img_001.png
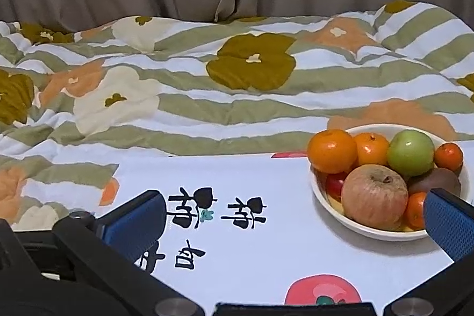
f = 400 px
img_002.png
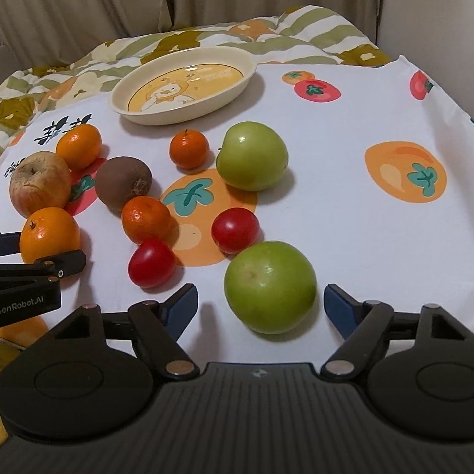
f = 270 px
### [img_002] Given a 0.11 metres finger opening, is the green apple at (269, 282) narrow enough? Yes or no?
yes

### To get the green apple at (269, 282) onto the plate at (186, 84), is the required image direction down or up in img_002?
up

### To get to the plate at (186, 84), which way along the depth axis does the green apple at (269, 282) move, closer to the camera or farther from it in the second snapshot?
farther

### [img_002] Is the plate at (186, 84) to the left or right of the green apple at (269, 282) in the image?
left

